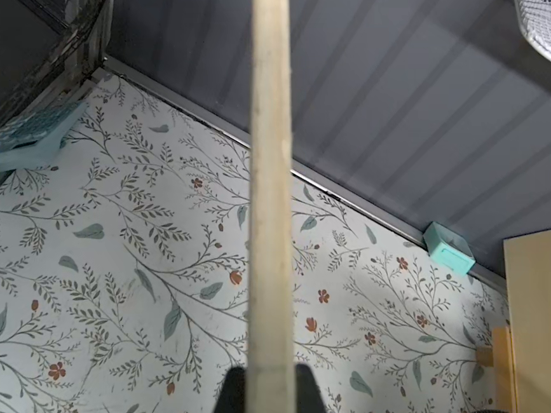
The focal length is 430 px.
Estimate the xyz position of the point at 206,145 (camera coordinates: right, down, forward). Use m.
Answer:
(-0.098, -0.084, 0.598)

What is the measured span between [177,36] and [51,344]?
0.381m

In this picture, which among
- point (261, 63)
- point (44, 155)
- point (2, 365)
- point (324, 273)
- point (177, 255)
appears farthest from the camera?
point (324, 273)

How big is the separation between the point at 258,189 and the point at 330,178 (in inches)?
24.13

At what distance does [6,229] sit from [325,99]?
15.95 inches

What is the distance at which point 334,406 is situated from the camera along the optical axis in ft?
1.660

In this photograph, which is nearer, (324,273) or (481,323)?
(324,273)

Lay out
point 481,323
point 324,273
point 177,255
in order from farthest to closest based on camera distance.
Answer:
point 481,323 → point 324,273 → point 177,255

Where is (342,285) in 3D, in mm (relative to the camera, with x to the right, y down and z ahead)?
(87, 92, 580)

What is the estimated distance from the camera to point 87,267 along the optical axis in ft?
1.532

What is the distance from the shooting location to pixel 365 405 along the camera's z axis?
52.0 centimetres

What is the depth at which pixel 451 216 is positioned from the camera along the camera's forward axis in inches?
26.11

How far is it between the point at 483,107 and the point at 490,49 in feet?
0.240

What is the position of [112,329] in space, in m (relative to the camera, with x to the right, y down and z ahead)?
(-0.166, 0.114, 0.451)

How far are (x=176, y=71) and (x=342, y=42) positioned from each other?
0.841ft

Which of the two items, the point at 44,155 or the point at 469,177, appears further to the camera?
the point at 469,177

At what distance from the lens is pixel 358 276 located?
1.960 ft

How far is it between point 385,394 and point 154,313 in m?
0.282

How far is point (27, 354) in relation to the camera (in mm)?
413

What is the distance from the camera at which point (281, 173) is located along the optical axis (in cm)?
8.0

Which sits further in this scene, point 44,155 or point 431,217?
point 431,217

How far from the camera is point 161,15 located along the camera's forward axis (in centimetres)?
55.2

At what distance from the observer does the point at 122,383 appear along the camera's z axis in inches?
17.13
